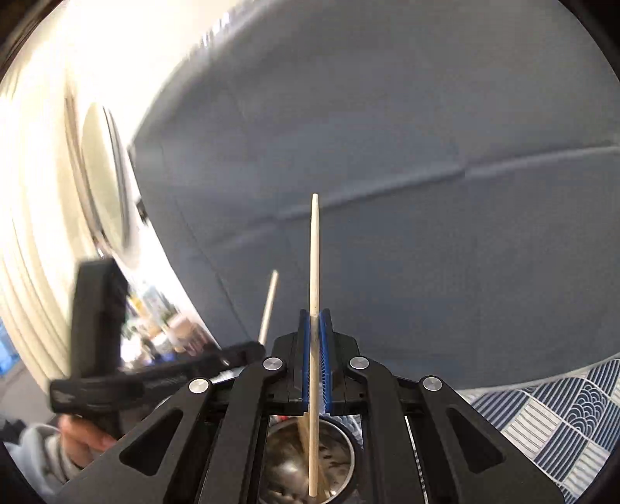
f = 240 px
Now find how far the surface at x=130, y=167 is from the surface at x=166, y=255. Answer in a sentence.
The Euclidean distance from the surface at x=166, y=255 to the surface at x=130, y=167 measures 24.5 cm.
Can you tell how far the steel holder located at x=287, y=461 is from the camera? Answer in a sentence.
The distance between the lens and the steel holder located at x=287, y=461 is 17.1 cm.
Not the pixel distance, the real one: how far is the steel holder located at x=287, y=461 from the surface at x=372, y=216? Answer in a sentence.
The direct distance between the steel holder located at x=287, y=461 and the surface at x=372, y=216 works out to 25.8 cm.
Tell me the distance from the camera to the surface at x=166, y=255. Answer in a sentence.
From the viewpoint of this photo, the surface at x=166, y=255 is 49.1 cm away.
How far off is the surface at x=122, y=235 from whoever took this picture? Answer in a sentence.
From where the picture was taken, the surface at x=122, y=235 is about 59.4 cm away.
